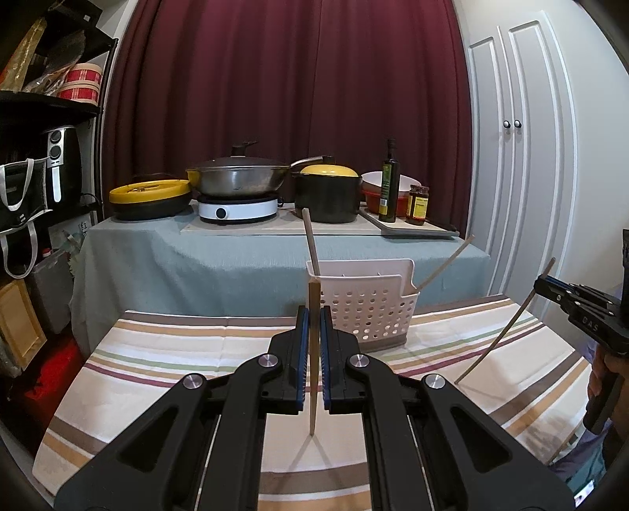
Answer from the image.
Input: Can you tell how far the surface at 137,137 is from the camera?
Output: The camera is 78.2 cm from the surface at 137,137.
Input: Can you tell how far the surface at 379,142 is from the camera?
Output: The camera is 101.9 cm from the surface at 379,142.
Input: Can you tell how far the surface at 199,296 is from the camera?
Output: The camera is 55.1 cm from the surface at 199,296.
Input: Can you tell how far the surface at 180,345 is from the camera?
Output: The camera is 35.8 cm from the surface at 180,345.
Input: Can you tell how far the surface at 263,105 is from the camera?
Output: The camera is 89.0 cm from the surface at 263,105.
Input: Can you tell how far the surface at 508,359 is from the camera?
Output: The camera is 32.1 cm from the surface at 508,359.
